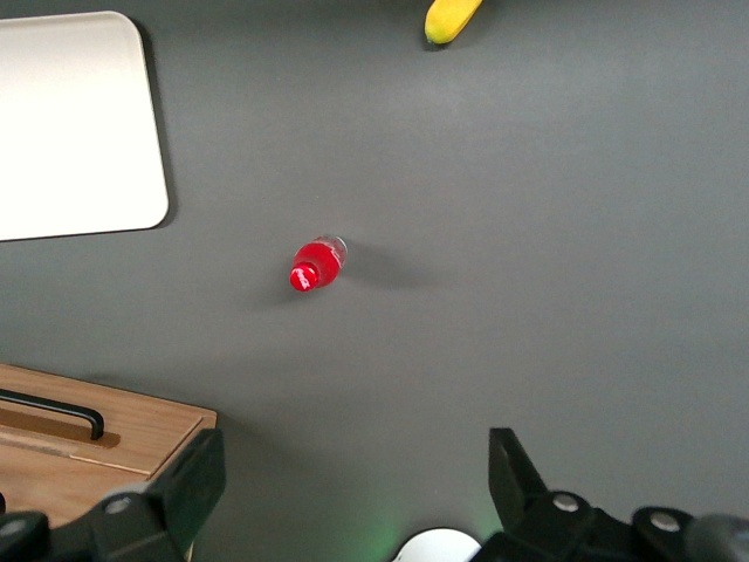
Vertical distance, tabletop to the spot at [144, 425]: 0.074 metres
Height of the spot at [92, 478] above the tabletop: 0.163 metres
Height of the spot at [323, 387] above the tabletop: 0.000 metres
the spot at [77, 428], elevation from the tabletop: 0.106 metres
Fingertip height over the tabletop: 0.460 metres
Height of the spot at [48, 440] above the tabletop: 0.136 metres
